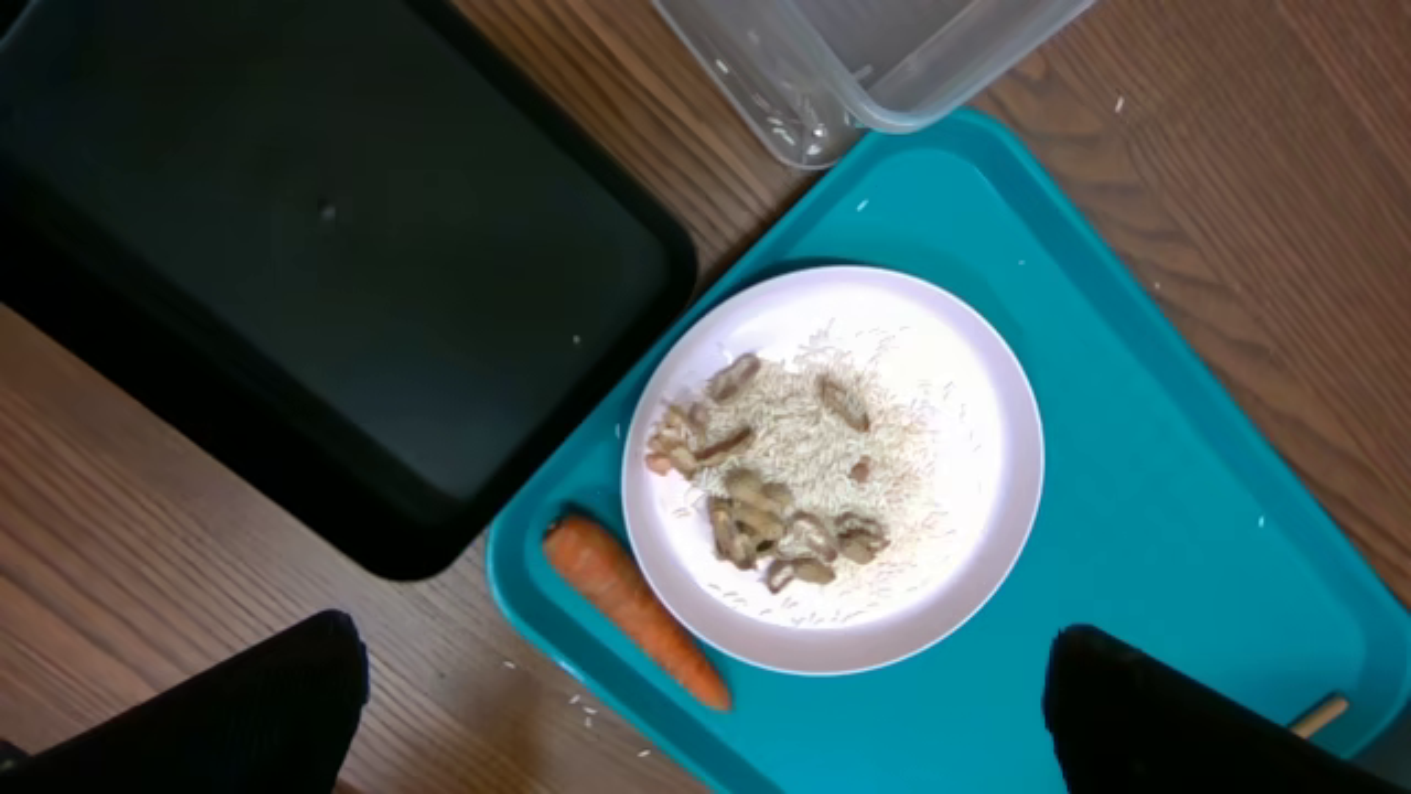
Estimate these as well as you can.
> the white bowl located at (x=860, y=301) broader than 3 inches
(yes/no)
Yes
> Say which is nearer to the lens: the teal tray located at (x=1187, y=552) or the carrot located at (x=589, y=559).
The carrot
